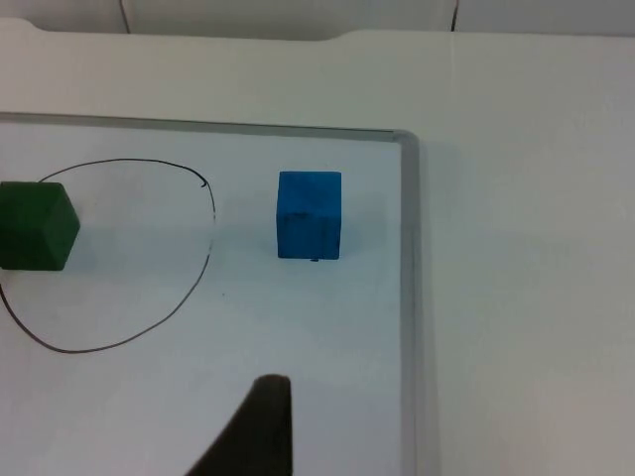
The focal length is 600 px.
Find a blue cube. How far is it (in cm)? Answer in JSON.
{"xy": [309, 214], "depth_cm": 44.5}
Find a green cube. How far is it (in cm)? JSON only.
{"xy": [39, 224], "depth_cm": 44.2}
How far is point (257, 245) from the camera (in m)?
0.494
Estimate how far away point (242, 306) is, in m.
0.453
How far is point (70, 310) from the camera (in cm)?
45.4
